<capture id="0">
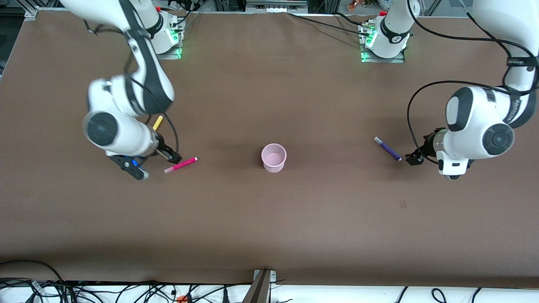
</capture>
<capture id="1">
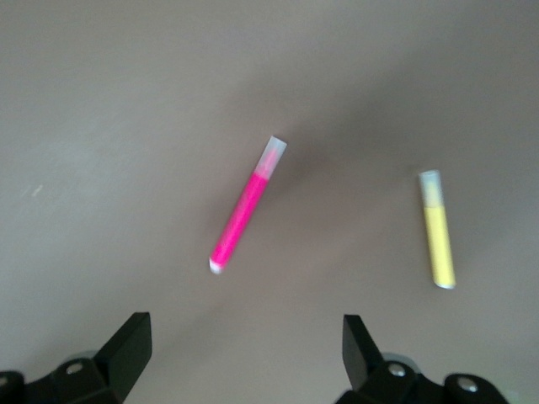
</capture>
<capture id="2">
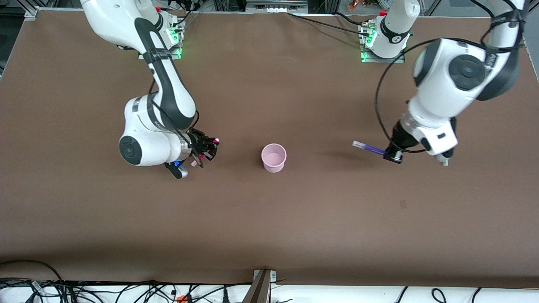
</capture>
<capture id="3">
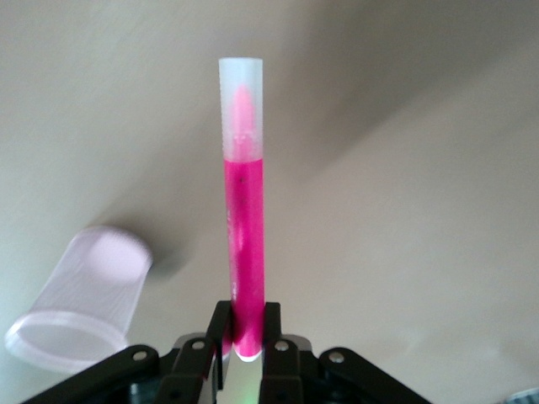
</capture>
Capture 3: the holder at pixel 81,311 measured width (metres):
0.085
